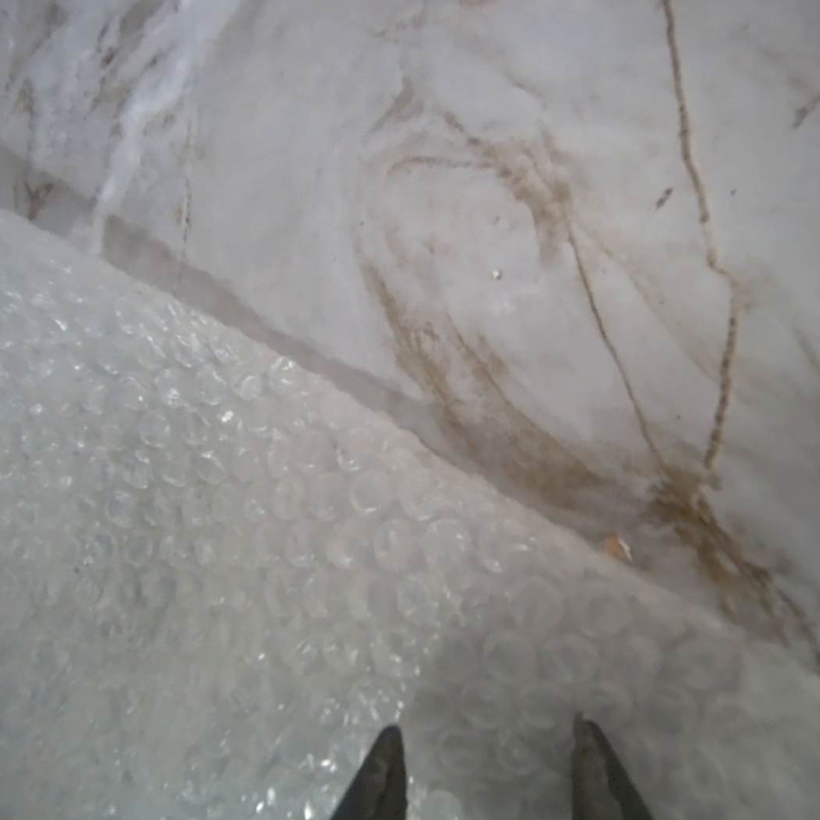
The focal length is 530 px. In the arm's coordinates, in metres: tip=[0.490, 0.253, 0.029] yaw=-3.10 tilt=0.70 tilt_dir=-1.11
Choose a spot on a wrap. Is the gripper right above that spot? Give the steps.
Wrap: pixel (116, 516)
Where the gripper would land: (504, 742)
Error right in the picture ≈ -0.109 m
Error up in the picture ≈ 0.042 m
Picture right, in the arm's axes = (cos(yaw), sin(yaw)) = (cos(-3.10), sin(-3.10)) = (-0.999, -0.042)
Picture up, in the arm's axes = (-sin(yaw), cos(yaw)) = (0.042, -0.999)
Move = error right · picture right + error up · picture up = -0.109 · (-0.999, -0.042) + 0.042 · (0.042, -0.999) = (0.111, -0.037) m
Target = tip + move = (0.490, 0.253) + (0.111, -0.037) = (0.601, 0.216) m
Distance to move = √(0.111² + (-0.037)²) = 0.117 m
Lined up (within 0.02 m)? 0.117 ≥ 0.02, so no
